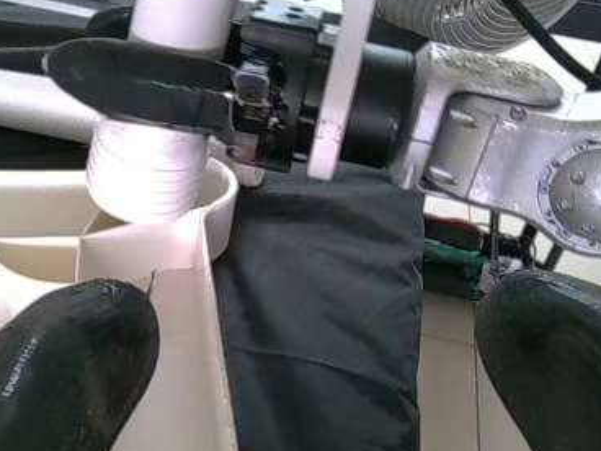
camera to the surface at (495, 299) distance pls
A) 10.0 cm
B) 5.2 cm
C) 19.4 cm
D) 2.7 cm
A)

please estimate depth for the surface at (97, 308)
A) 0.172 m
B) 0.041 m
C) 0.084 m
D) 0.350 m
C)

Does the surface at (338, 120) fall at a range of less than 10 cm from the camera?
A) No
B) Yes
A)

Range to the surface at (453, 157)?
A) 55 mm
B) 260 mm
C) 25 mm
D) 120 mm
B)

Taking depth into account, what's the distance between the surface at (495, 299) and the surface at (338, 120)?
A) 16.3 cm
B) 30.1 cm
A)

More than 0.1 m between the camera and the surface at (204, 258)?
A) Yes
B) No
A)

